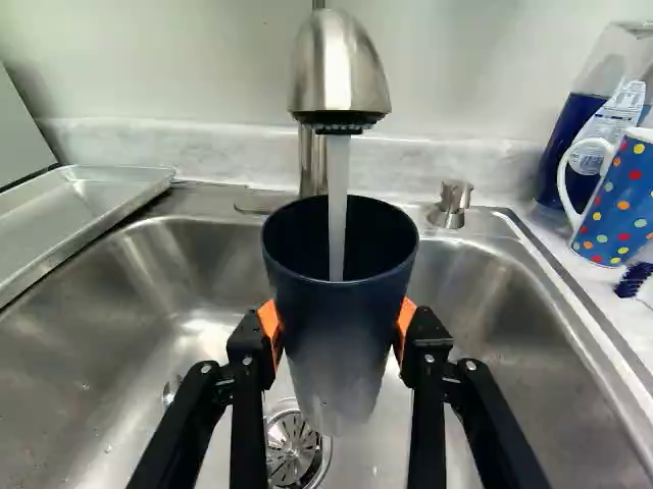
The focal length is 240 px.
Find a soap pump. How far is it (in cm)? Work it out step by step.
Pixel: (449, 204)
Edges: (442, 227), (457, 181)
Span in pixels = sqrt((457 - 442)**2 + (227 - 181)**2) = 48 px
Real span ~ 6.6 cm
Depth = focal length * real span / span in pixels = 240 * 6.6 / 48 = 33.0 cm
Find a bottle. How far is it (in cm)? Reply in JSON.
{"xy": [602, 133], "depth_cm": 27.5}
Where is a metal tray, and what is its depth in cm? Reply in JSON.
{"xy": [83, 209], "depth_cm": 36.1}
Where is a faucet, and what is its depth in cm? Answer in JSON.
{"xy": [339, 76], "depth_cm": 10.5}
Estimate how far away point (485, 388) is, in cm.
10.8
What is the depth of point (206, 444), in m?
0.109
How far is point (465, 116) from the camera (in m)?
0.374
